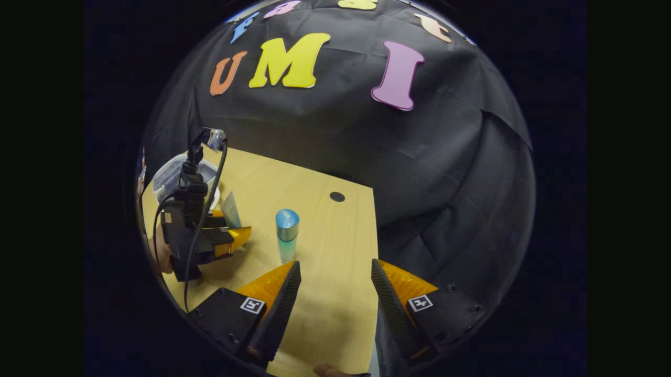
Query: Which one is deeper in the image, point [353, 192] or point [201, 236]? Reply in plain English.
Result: Point [353, 192].
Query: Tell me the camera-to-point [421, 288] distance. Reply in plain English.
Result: Estimated at 0.087 m.
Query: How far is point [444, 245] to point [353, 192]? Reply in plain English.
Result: It's about 0.592 m.
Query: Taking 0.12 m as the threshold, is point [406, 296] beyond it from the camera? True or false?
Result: false
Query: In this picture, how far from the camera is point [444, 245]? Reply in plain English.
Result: 0.740 m.
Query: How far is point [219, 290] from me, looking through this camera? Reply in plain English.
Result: Roughly 0.072 m from the viewpoint.
